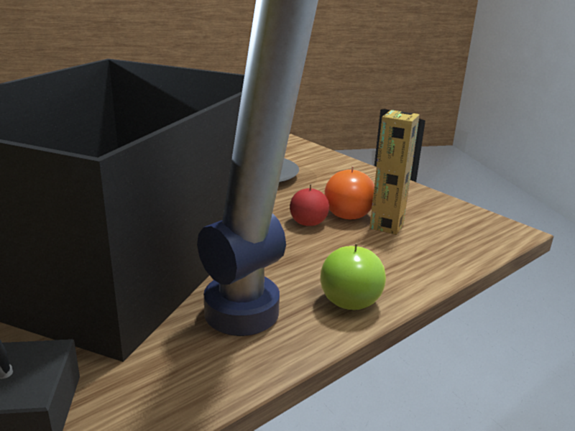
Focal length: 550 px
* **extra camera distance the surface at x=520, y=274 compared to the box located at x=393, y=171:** 178 centimeters
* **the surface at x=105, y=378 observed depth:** 54 centimeters
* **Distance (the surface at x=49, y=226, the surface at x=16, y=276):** 9 centimeters
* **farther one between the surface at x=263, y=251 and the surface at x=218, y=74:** the surface at x=218, y=74
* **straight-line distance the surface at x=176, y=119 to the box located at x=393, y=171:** 36 centimeters
